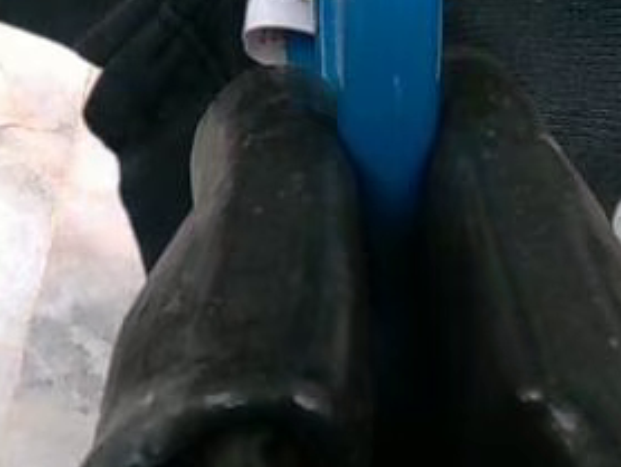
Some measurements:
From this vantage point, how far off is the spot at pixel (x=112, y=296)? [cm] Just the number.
85.8

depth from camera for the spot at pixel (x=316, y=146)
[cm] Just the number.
7.1

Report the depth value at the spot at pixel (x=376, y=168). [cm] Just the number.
7.4

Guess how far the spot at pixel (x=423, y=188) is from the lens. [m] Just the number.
0.075

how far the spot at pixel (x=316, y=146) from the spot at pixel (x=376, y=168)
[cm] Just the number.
0.6

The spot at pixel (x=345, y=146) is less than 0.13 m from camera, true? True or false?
true

